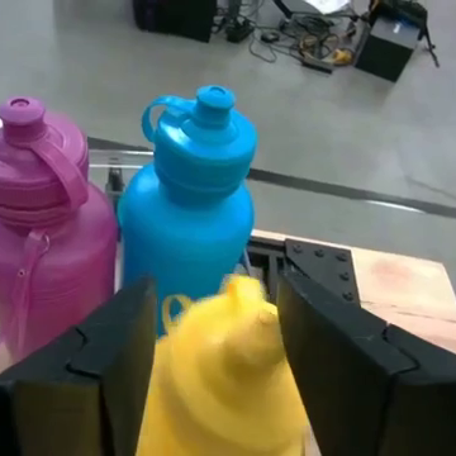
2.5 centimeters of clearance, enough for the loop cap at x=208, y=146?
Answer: no
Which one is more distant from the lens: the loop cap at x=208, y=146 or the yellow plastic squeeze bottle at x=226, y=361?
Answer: the loop cap
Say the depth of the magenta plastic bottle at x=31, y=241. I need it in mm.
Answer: around 175 millimeters
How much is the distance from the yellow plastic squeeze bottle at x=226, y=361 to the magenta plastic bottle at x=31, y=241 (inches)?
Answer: around 4.2 inches
